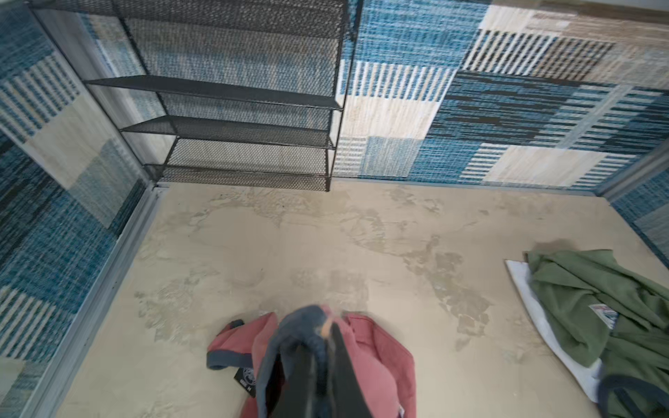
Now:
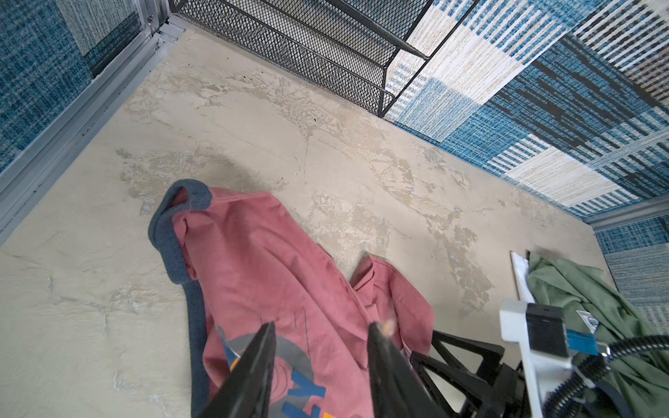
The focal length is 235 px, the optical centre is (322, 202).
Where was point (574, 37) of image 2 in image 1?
[465, 70]
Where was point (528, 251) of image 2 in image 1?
[525, 252]
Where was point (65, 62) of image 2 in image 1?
[96, 239]
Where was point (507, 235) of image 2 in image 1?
[498, 243]
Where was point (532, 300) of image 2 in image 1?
[539, 306]
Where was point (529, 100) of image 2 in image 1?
[462, 121]
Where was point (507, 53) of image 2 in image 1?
[419, 100]
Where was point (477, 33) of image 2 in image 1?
[386, 97]
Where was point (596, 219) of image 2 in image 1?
[606, 188]
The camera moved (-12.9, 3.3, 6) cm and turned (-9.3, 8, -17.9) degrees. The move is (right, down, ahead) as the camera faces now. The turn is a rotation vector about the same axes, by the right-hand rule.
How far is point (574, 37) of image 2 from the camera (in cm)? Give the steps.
Same point in image 1: (465, 70)
Lens distortion: small, but non-square pixels can throw off triangulation
Depth ~ 37.0 cm
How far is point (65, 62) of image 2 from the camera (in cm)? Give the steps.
Same point in image 1: (96, 239)
Lens distortion: small, but non-square pixels can throw off triangulation
Depth ~ 31.5 cm
